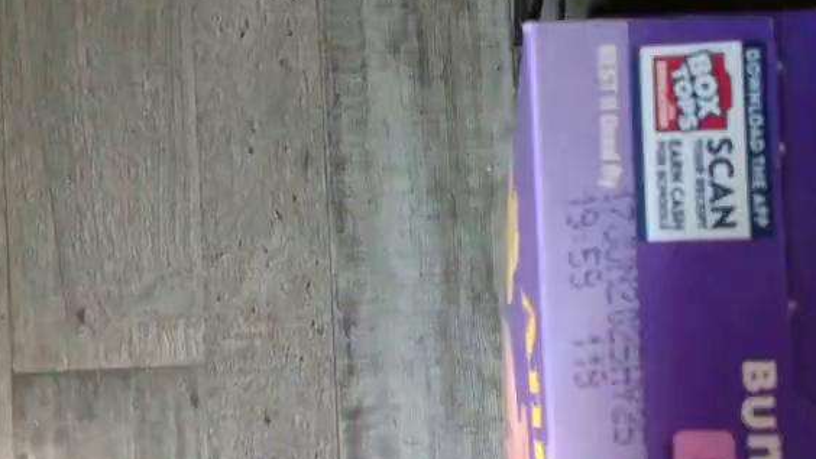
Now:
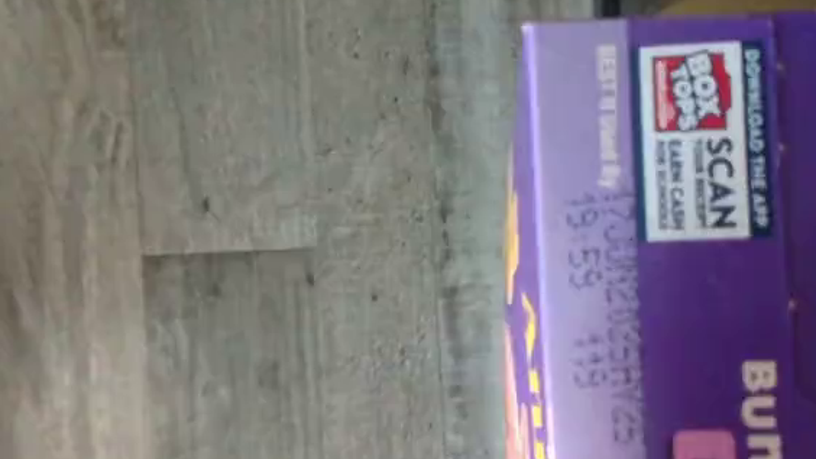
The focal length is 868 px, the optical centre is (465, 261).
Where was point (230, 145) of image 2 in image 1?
[110, 249]
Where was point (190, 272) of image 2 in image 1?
[62, 392]
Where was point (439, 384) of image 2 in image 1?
out of view
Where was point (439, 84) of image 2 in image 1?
[343, 181]
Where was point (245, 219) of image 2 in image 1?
[124, 331]
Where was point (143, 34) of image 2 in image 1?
[19, 129]
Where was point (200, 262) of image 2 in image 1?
[73, 380]
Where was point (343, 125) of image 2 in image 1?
[235, 226]
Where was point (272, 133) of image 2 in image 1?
[157, 236]
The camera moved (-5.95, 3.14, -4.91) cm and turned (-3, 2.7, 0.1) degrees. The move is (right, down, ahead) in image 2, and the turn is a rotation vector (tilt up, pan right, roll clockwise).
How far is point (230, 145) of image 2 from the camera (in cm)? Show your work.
In image 1: (110, 249)
Lens distortion: small
With the camera's turn undone = (110, 249) rotated by (3, -2.7, -0.1) degrees = (60, 203)
Parallax in x = 60 - 230 = -170 px
Pixels from centre = 60 - 465 = -405 px
Depth = (focal length * move right - pixels from centre * move ahead) / parallax = (868 * (-5.95) - (-405) * (-4.91)) / (-170) = (-5164.6 - 1988.55) / (-170) = -7153.15 / (-170) = 42.1 cm
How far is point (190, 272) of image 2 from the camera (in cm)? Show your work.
In image 1: (62, 392)
Lens distortion: small
With the camera's turn undone = (62, 392) rotated by (3, -2.7, -0.1) degrees = (14, 349)
Parallax in x = 14 - 190 = -176 px
Pixels from centre = 14 - 465 = -451 px
Depth = (focal length * move right - pixels from centre * move ahead) / parallax = (868 * (-5.95) - (-451) * (-4.91)) / (-176) = (-5164.6 - 2214.41) / (-176) = -7379.01 / (-176) = 41.9 cm
